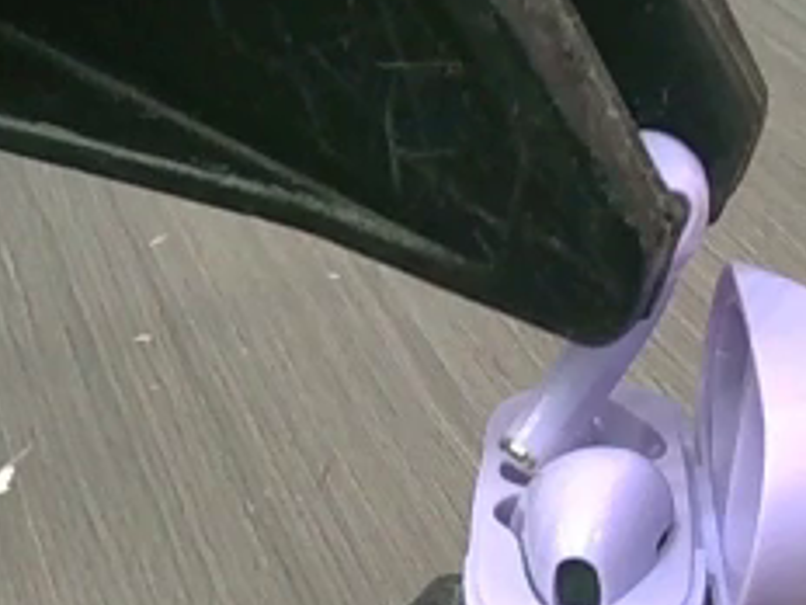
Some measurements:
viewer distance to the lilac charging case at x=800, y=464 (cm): 10
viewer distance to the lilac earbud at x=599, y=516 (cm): 11
